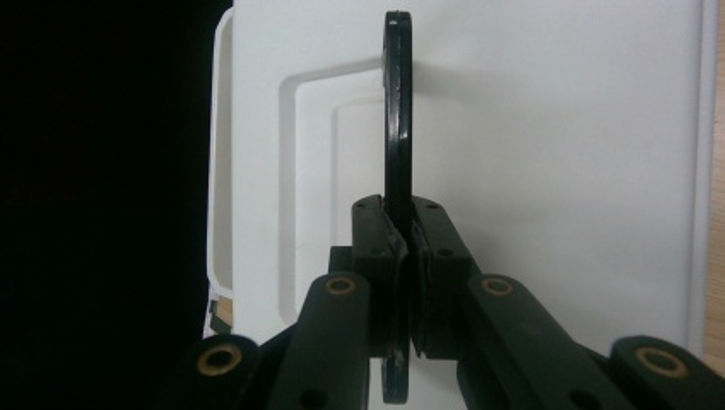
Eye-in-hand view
### How far does pixel x=330, y=383 lie from the point of view of this shot?
1: 7.3 centimeters
2: 3.3 centimeters
3: 4.9 centimeters
4: 2.2 centimeters
3

### How far is pixel x=214, y=238 from where the picture was taken?
1: 32.7 centimeters
2: 15.4 centimeters
1

### From the camera, how far is pixel x=513, y=315?
1: 20.9 centimeters
2: 11.3 centimeters
3: 6.1 centimeters
3

### Checking: how far is pixel x=513, y=315 from pixel x=214, y=238?
1: 30.8 centimeters
2: 51.1 centimeters
1

### What's the 3D distance pixel x=604, y=147 to pixel x=221, y=98?
1: 15.3 centimeters
2: 29.8 centimeters
2

### What's the distance from my viewpoint to pixel x=221, y=98?
1: 18.5 centimeters
2: 33.0 centimeters
3: 58.9 centimeters
2

### Range to pixel x=570, y=115?
1: 20.7 centimeters
2: 14.1 centimeters
3: 9.5 centimeters
4: 30.6 centimeters
2

### depth from camera for pixel x=597, y=188
1: 60.8 centimeters
2: 13.7 centimeters
3: 28.9 centimeters
2

